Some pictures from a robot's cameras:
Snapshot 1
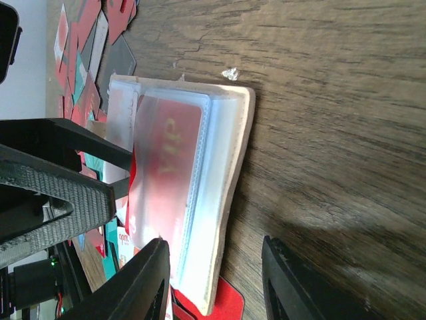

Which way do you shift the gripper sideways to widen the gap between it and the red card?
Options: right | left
right
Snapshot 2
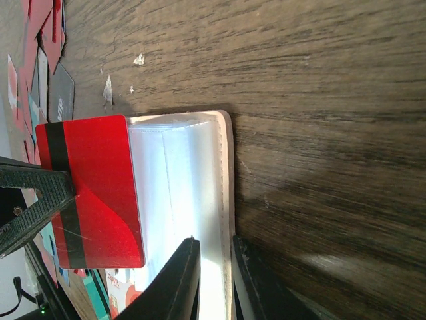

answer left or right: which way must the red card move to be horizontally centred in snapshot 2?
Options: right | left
right
